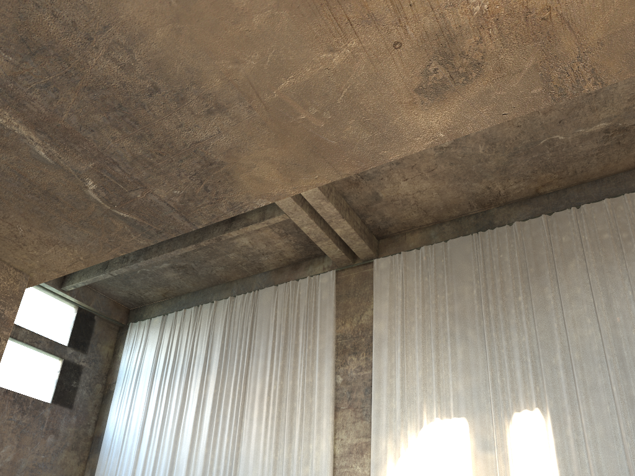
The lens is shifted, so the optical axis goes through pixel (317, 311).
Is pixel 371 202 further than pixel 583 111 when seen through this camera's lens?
Yes

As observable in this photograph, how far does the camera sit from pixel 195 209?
4.31 m

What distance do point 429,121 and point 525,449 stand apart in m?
8.15

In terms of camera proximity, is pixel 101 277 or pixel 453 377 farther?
pixel 101 277

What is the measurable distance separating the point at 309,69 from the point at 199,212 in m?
1.64

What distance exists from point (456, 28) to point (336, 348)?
422 inches

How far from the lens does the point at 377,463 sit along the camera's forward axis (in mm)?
11291

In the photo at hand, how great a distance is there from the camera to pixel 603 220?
36.1 ft

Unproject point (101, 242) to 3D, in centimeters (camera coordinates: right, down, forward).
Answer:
(-190, -61, 479)

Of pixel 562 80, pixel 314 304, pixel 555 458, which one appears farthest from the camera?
pixel 314 304

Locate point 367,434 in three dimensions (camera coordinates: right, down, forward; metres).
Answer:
(1.09, 2.67, 11.88)

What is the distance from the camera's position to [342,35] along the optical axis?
9.51ft

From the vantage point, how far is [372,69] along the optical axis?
3.08 metres

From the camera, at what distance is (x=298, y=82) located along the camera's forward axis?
10.4 feet

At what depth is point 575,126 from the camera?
10.4 m

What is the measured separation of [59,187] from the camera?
4.15 m

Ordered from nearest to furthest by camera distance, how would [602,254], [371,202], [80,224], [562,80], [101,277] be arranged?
[562,80]
[80,224]
[602,254]
[371,202]
[101,277]

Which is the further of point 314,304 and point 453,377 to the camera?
point 314,304

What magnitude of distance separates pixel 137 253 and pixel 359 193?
21.1ft

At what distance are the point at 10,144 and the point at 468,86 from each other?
3.06 meters

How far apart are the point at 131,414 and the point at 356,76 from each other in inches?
573

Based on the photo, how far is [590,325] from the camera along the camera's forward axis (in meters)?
10.3

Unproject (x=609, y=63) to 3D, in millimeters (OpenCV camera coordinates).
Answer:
(1588, -1351, 2966)
